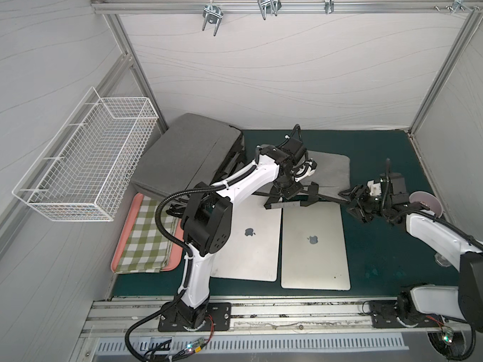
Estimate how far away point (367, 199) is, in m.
0.79
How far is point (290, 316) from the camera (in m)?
0.77
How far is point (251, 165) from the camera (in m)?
0.62
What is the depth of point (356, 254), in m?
0.86
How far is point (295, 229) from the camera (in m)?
0.92
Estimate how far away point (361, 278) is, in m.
0.82
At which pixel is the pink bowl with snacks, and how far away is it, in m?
(423, 196), 0.959 m
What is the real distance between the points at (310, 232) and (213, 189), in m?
0.48
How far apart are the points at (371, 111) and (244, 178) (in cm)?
83.3
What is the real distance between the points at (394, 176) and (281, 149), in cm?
31.9
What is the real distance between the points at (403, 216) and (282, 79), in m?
0.68
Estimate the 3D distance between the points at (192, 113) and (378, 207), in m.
0.88
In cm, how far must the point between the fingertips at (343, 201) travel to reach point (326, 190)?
6.7
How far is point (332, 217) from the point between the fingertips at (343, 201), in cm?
9.1
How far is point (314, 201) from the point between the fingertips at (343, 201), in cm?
10.0
